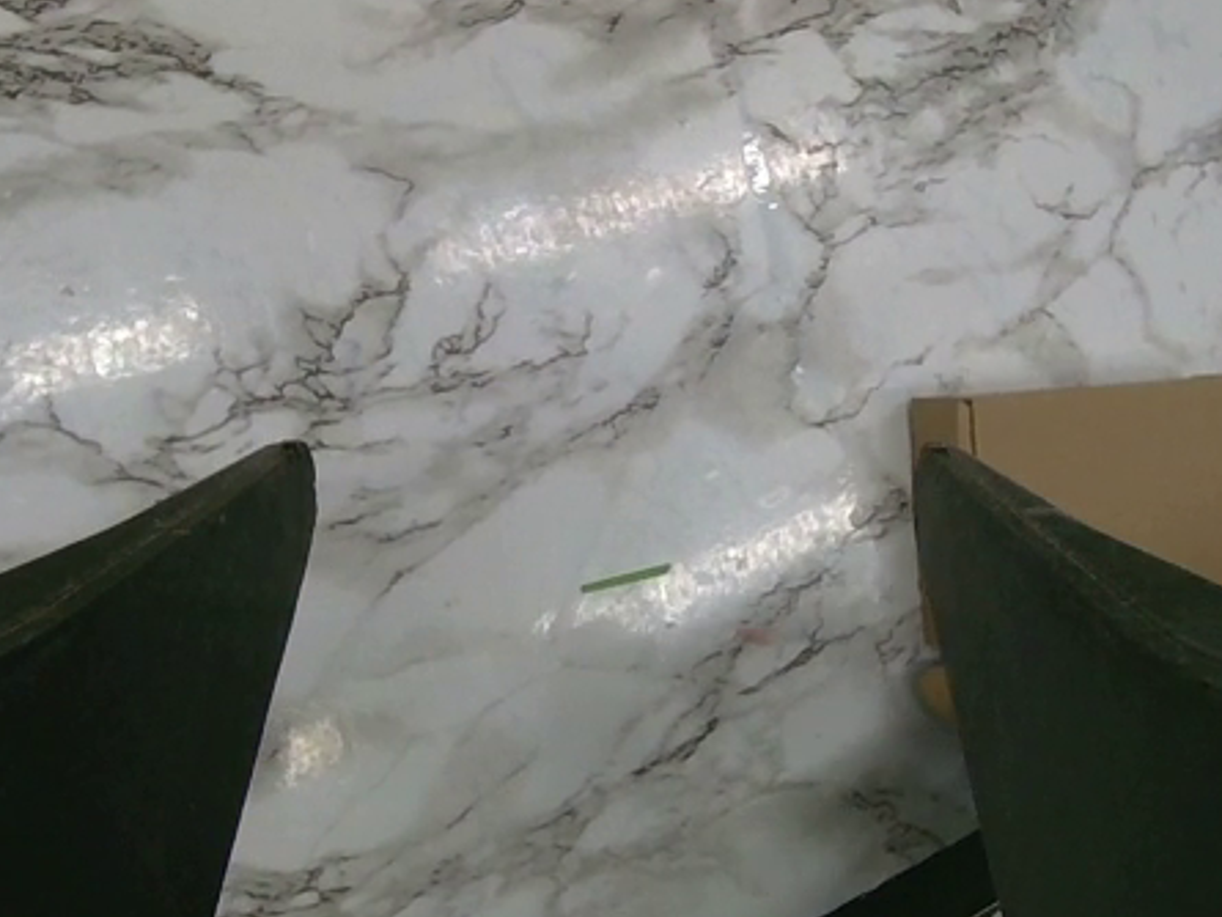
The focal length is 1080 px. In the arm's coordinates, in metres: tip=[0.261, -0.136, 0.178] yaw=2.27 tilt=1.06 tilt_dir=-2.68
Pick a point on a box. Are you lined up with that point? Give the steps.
Box: pixel (1157, 465)
Where the gripper would land if lowered vertically: (412, 480)
Error right in the picture ≈ 0.246 m
Error up in the picture ≈ 0.004 m
Picture right, in the arm's axes = (cos(yaw), sin(yaw)) = (cos(2.27), sin(2.27)) = (-0.644, 0.765)
Picture up, in the arm's axes = (-sin(yaw), cos(yaw)) = (-0.765, -0.644)
Move = error right × picture right + error up × picture up = 0.246 × (-0.644, 0.765) + 0.004 × (-0.765, -0.644) = (-0.161, 0.186) m
Goal = tip + move = (0.261, -0.136) + (-0.161, 0.186) = (0.100, 0.050) m
Length of the move = √((-0.161)² + 0.186²) = 0.246 m
Lined up (within 0.02 m)? 0.246 ≥ 0.02, so no
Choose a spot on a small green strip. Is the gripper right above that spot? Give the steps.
Small green strip: pixel (643, 575)
Where the gripper would land if lowered vertically: (412, 480)
Error right in the picture ≈ 0.069 m
Error up in the picture ≈ -0.028 m
Picture right, in the arm's axes = (cos(yaw), sin(yaw)) = (cos(2.27), sin(2.27)) = (-0.644, 0.765)
Picture up, in the arm's axes = (-sin(yaw), cos(yaw)) = (-0.765, -0.644)
Move = error right × picture right + error up × picture up = 0.069 × (-0.644, 0.765) + (-0.028) × (-0.765, -0.644) = (-0.023, 0.071) m
Goal = tip + move = (0.261, -0.136) + (-0.023, 0.071) = (0.238, -0.065) m
Length of the move = √((-0.023)² + 0.071²) = 0.075 m
Lined up (within 0.02 m)? 0.075 ≥ 0.02, so no
